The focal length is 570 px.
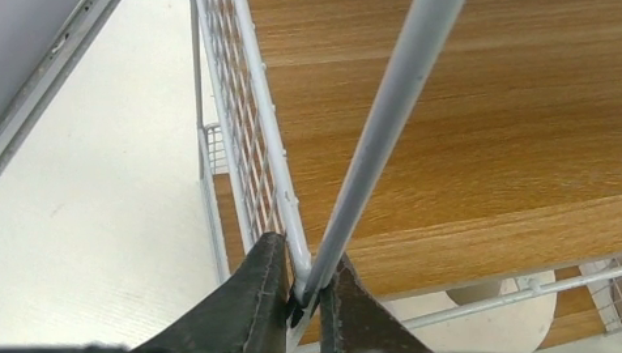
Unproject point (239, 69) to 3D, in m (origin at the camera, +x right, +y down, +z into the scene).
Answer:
(-0.021, -0.032, 0.173)

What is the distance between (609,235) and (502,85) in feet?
0.23

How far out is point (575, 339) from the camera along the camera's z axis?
0.45m

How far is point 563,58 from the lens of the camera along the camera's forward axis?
0.766 ft

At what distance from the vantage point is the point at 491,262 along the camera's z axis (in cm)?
18.9

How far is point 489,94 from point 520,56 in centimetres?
2.6

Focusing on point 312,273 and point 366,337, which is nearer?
point 366,337

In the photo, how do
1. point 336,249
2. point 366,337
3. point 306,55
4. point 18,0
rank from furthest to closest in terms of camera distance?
point 18,0 → point 306,55 → point 336,249 → point 366,337

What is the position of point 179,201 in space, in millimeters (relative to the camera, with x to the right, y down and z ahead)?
(-106, 21, 460)

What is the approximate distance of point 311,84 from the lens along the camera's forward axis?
214 mm

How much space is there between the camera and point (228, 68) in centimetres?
19.8

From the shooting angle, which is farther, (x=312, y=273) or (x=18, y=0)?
(x=18, y=0)

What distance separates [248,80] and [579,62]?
0.15 metres

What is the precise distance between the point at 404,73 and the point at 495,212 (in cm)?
14.6

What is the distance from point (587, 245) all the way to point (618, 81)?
8.0 centimetres

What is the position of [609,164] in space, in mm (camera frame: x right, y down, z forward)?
(116, -5, 215)

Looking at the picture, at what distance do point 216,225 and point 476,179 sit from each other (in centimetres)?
27.6

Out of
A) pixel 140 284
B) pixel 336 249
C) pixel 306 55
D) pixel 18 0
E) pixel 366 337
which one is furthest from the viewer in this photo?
pixel 18 0

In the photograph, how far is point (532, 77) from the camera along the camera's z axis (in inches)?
8.90

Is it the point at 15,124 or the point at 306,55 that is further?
the point at 15,124

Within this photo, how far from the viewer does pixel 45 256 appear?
16.66 inches

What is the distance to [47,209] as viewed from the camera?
441 millimetres

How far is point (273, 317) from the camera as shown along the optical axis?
9.5 centimetres
